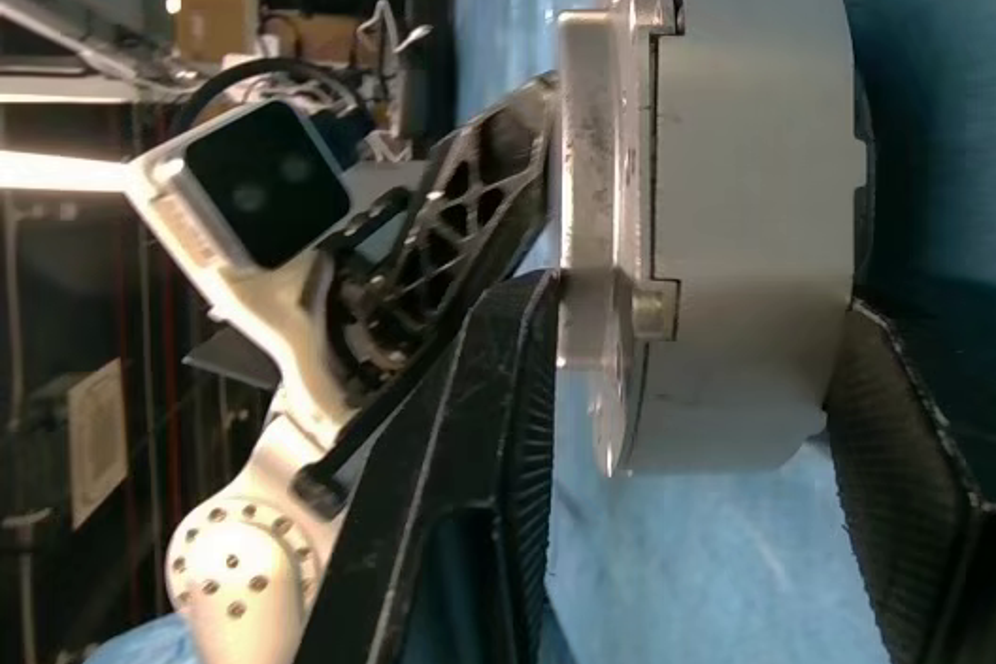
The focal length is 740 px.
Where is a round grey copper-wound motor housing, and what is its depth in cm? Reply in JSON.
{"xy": [713, 168], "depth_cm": 8.1}
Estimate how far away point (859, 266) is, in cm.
8.4
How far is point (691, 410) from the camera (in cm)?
9.0
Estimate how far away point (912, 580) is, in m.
0.067
